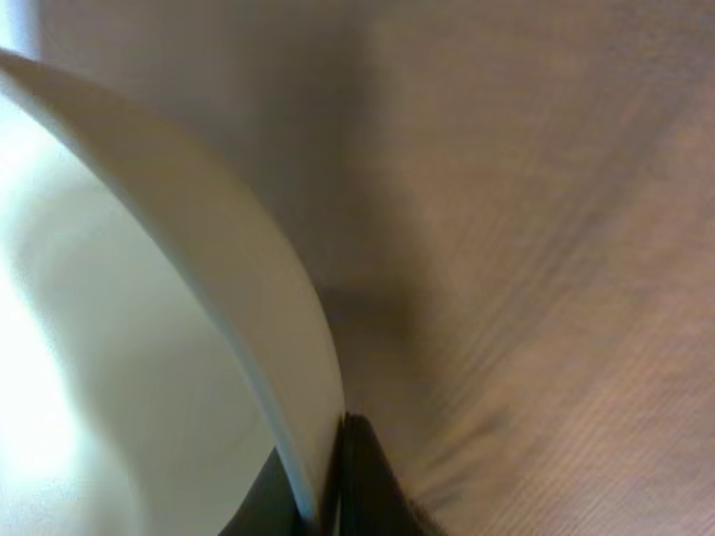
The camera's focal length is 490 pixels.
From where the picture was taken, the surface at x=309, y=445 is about 0.072m away.
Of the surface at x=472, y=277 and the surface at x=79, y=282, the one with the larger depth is the surface at x=472, y=277.
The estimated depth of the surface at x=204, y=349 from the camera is 0.133m.
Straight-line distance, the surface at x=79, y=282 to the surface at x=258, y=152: 0.131m.
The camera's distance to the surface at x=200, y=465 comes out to 0.138m.
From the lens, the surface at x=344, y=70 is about 0.202m away.
